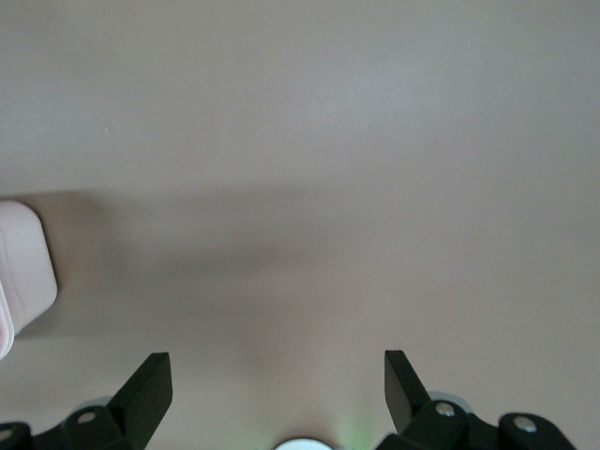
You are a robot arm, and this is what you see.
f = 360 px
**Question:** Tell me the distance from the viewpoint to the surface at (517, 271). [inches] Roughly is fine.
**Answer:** Roughly 23 in

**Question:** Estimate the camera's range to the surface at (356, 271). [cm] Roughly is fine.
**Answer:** Roughly 60 cm

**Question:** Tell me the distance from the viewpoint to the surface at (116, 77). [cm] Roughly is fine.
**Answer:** Roughly 54 cm

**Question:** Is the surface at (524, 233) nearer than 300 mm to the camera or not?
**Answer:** No

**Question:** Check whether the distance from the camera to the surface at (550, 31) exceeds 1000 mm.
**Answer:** No

